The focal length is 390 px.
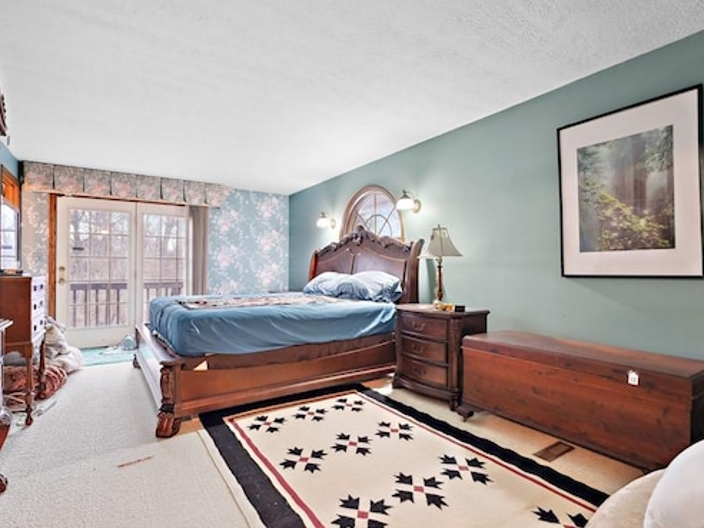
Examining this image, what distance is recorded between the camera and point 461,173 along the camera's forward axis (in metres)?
3.56

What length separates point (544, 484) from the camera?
1.87m

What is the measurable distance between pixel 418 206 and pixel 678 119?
6.98 ft

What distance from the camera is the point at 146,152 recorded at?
164 inches

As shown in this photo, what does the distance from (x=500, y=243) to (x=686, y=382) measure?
1663 millimetres

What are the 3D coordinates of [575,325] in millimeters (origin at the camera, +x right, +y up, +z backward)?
(1550, -426, -2726)

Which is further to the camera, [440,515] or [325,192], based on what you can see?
[325,192]

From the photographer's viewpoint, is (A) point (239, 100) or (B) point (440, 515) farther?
(A) point (239, 100)

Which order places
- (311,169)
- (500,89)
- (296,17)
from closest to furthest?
1. (296,17)
2. (500,89)
3. (311,169)

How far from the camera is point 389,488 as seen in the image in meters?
1.82

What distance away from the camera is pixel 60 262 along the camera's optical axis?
4.87m

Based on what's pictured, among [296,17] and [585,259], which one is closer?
[296,17]

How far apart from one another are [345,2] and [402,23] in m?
0.35

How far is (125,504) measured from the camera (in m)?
1.69

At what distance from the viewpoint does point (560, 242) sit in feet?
9.24

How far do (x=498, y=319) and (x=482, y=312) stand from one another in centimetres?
37

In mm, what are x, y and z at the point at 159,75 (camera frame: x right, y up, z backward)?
(-1272, 1246, -2521)

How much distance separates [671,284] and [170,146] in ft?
14.2

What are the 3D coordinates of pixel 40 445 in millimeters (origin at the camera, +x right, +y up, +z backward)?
(-1827, -1064, -2225)

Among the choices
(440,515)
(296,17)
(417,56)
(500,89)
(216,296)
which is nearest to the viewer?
(440,515)

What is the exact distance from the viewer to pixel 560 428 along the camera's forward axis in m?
2.19

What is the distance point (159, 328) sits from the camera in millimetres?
3253

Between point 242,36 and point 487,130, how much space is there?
2134 millimetres
